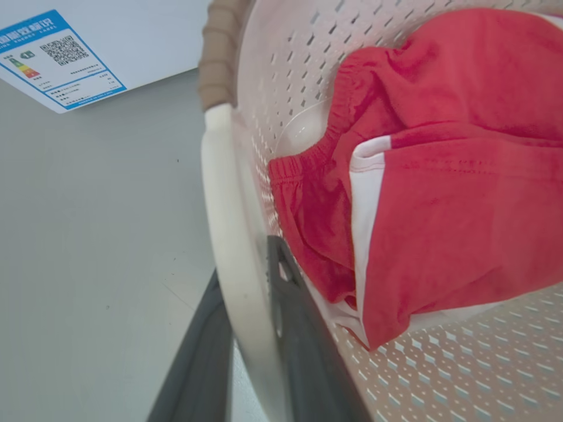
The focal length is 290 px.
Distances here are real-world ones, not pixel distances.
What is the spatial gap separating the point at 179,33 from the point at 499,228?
277mm

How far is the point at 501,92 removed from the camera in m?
0.17

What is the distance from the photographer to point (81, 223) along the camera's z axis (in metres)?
0.31

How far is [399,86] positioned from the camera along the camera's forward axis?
0.570 feet

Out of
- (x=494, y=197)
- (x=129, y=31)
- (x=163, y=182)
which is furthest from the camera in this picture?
(x=163, y=182)

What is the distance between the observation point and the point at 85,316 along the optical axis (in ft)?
0.96

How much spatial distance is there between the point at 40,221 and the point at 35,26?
20.9cm

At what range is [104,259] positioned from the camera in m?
0.30

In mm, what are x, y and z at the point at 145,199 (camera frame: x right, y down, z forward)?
(-153, -13, 312)

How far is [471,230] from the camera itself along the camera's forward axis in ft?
0.53

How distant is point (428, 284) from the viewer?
16.8cm

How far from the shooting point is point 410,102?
17.2 centimetres

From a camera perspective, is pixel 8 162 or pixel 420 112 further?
pixel 8 162

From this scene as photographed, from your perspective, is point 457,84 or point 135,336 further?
point 135,336

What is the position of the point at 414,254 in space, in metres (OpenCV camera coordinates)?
(0.076, 0.025, 0.168)

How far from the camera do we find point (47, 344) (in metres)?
0.28

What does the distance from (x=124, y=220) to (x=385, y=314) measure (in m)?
0.28

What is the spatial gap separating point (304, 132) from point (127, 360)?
11.60 inches

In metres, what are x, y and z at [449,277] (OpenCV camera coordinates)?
(0.095, 0.038, 0.166)

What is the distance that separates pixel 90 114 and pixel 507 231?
0.40m

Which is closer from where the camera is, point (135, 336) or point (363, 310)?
point (363, 310)

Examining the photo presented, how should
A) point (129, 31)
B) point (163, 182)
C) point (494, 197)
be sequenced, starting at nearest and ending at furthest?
point (494, 197), point (129, 31), point (163, 182)

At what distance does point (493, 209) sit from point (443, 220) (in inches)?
0.98
